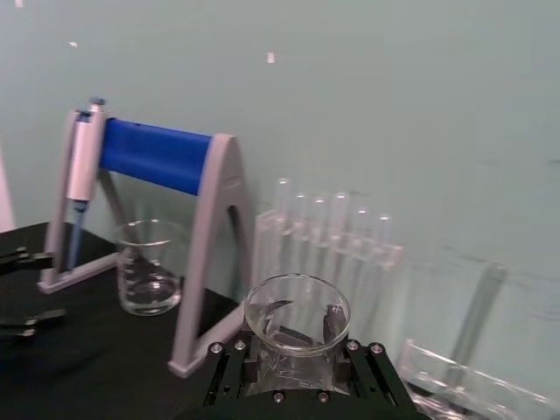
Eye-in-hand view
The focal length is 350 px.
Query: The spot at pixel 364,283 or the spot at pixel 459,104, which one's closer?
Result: The spot at pixel 459,104
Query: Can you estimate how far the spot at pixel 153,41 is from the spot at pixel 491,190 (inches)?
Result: About 19.2 inches
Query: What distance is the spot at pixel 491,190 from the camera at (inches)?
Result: About 12.6 inches
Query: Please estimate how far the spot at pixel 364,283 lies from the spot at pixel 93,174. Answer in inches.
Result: About 14.9 inches
